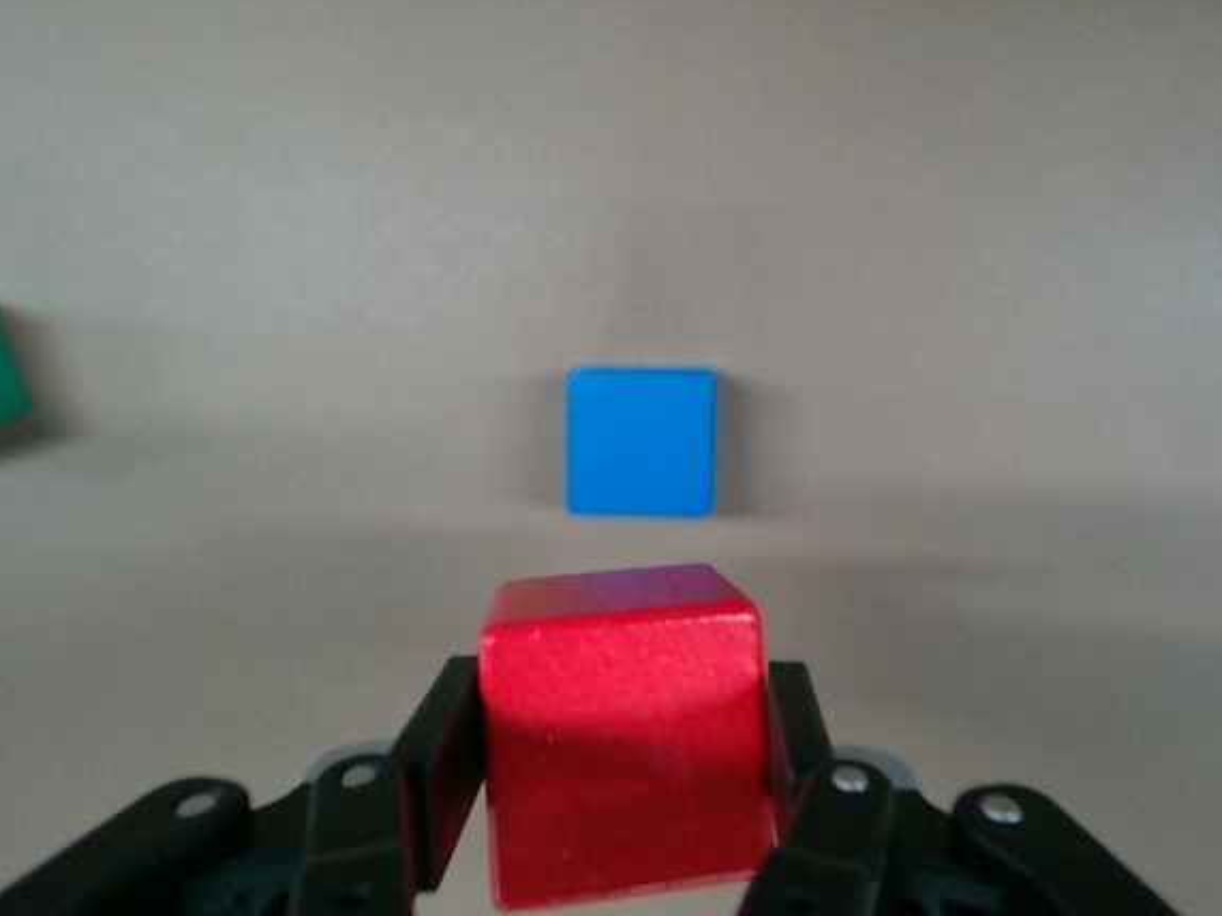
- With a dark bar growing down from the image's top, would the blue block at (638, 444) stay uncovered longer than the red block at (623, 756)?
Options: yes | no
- no
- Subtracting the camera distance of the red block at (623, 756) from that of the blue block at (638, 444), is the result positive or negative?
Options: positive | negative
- positive
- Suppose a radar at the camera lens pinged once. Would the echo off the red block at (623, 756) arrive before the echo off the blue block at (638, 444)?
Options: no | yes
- yes
